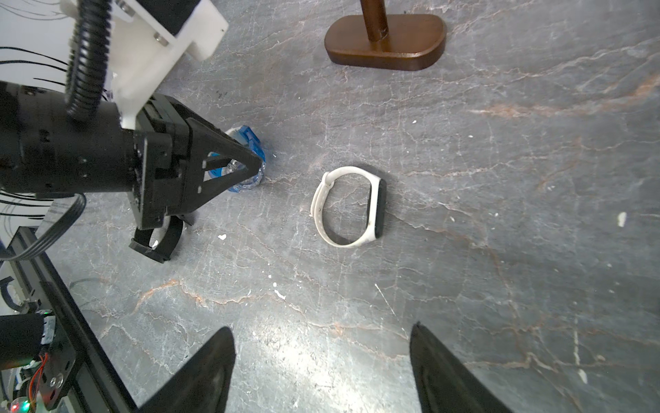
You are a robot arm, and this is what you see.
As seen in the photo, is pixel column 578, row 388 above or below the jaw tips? Pixel column 578, row 388 appears below the jaw tips in the photo.
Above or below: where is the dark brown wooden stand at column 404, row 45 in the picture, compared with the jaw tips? In the picture, the dark brown wooden stand at column 404, row 45 is above the jaw tips.
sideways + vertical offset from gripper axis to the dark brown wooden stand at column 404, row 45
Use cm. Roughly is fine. 7 cm to the right and 12 cm up to line up with the dark brown wooden stand.
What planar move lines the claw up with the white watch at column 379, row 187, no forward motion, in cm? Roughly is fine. I'd say 4 cm to the right and 2 cm up.
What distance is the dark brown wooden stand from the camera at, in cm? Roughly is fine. 21 cm.
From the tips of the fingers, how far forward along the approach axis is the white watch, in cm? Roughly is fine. The white watch is 11 cm ahead.
